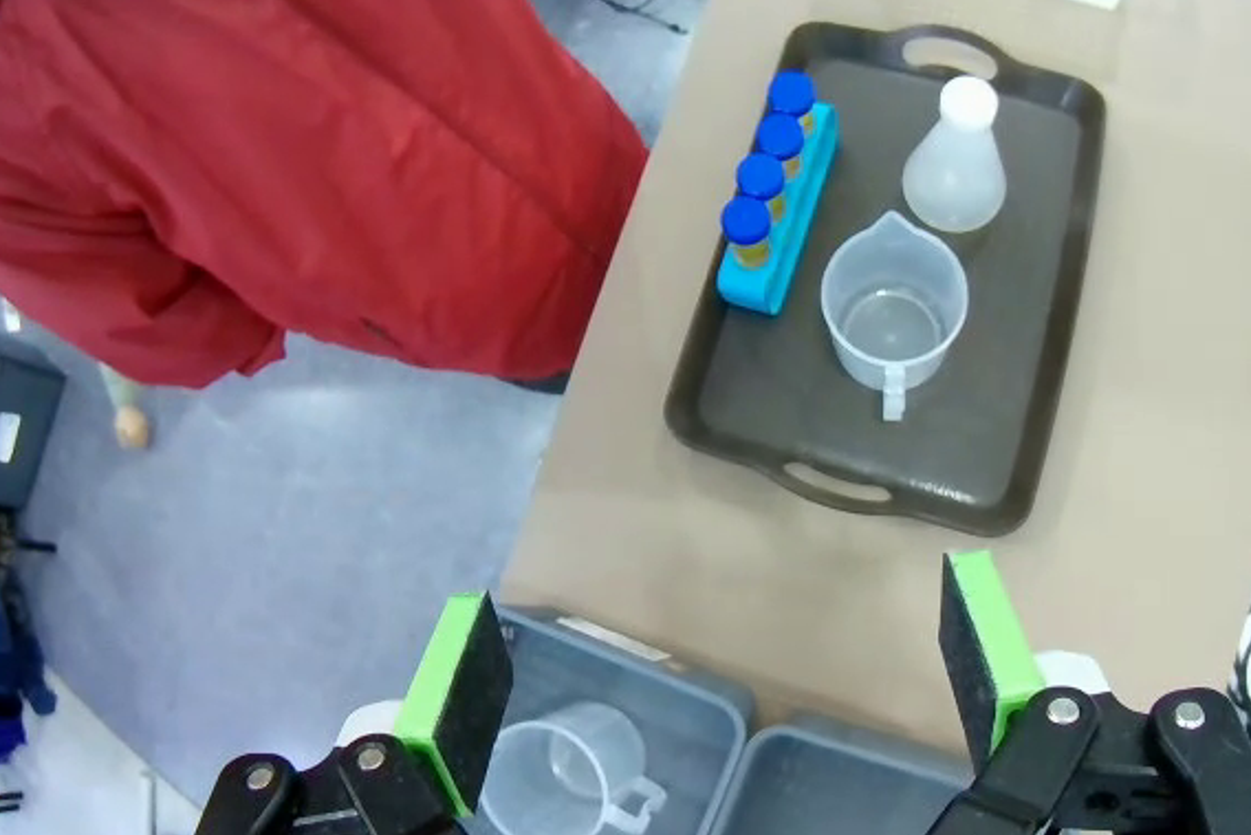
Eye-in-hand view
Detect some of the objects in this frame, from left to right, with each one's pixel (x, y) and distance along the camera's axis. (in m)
- clear plastic container: [745, 221]; 0.539 m
- clear plastic container: [760, 177]; 0.543 m
- blue tube rack: [765, 289]; 0.590 m
- dark brown tray: [769, 395]; 0.623 m
- clear plastic container: [782, 137]; 0.544 m
- clear plastic container: [791, 93]; 0.549 m
- clear plastic measuring cup: [895, 296]; 0.603 m
- white plastic flask: [954, 179]; 0.548 m

